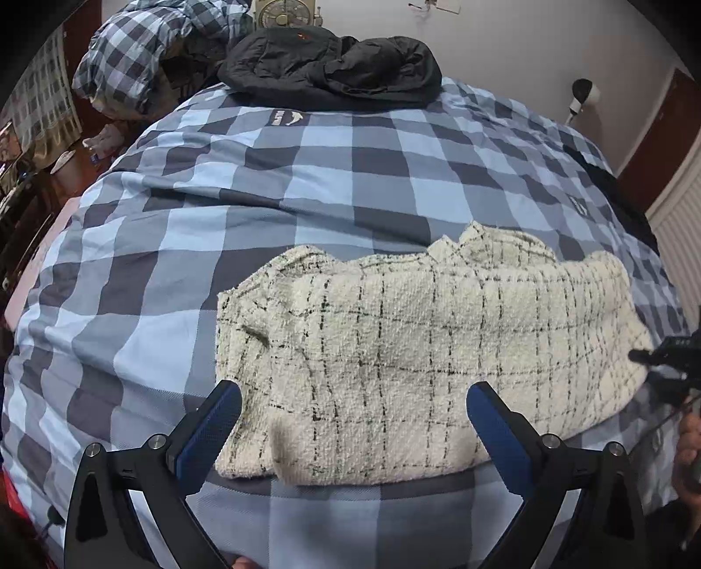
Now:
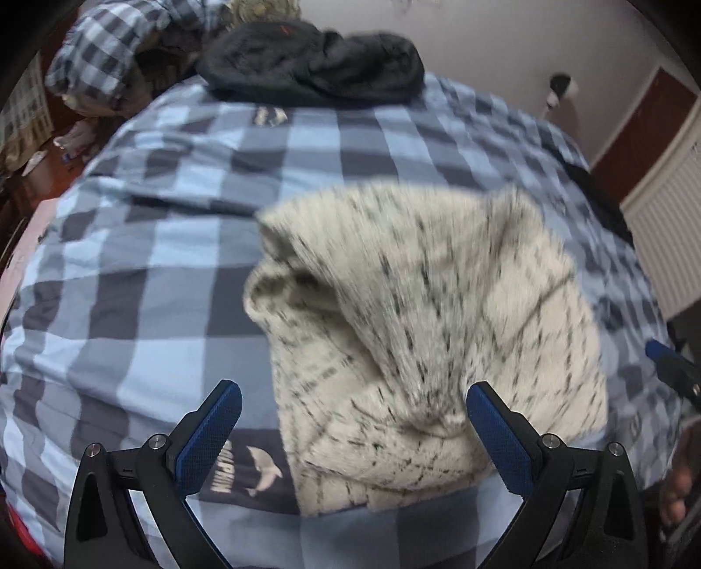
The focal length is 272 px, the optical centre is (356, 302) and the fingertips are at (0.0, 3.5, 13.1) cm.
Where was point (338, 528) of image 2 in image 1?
[325, 519]
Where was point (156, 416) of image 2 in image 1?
[147, 384]
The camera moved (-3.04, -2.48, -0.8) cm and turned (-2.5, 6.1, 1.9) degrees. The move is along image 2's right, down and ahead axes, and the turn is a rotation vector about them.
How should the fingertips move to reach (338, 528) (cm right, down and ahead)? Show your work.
In image 1: (325, 519)
Lens distortion: too large to triangulate
Depth ~ 16.2 cm
Right of the camera ~ -1.4 cm
Down from the camera ~ 18.3 cm
From the fingertips = (right, down, depth) - fingertips = (-1.4, 18.3, 16.2) - (0.0, 3.5, 13.1) = (-1.4, 14.8, 3.1) cm
Would the fingertips close on that exact spot? no
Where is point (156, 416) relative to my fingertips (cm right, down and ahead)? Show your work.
In image 1: (147, 384)
Lens distortion: too large to triangulate
Depth ~ 16.9 cm
Right of the camera ~ -17.0 cm
Down from the camera ~ 9.6 cm
From the fingertips = (right, down, depth) - fingertips = (-17.0, 9.6, 16.9) - (0.0, 3.5, 13.1) = (-17.0, 6.1, 3.8) cm
Would the fingertips close on that exact spot? no
